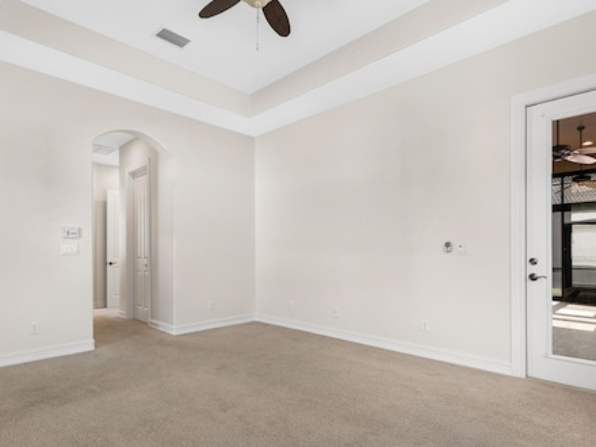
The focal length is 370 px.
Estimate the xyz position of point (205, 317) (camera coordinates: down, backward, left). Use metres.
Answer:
(1.38, -5.33, 1.36)

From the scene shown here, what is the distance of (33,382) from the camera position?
10.1ft

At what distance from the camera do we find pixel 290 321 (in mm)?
5466

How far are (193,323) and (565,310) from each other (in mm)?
4290

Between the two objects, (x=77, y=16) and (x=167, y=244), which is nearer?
(x=77, y=16)

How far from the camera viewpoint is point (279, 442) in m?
2.16

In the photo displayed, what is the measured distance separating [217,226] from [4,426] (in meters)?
3.61

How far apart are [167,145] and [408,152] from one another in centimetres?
311

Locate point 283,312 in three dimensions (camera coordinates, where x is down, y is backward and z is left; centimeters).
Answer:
(136, -559, 22)

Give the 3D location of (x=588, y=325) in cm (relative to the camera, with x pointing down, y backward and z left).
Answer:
(86, -316, -241)

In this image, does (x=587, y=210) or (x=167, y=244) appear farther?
(x=167, y=244)

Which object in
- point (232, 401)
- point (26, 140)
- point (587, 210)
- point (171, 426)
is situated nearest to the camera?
point (171, 426)

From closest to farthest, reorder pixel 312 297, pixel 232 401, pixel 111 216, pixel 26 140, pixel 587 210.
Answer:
pixel 232 401
pixel 587 210
pixel 26 140
pixel 312 297
pixel 111 216

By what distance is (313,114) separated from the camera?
533 centimetres

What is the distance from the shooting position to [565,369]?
10.3 feet

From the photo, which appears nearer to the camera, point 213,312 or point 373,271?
point 373,271

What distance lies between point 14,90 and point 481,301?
5126mm

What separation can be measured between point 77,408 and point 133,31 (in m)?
3.57

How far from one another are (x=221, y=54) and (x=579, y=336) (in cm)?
451

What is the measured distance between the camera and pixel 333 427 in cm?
236

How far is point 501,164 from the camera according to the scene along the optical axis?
3583 mm

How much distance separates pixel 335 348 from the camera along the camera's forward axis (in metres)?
4.32

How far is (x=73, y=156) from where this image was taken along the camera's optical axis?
418 cm
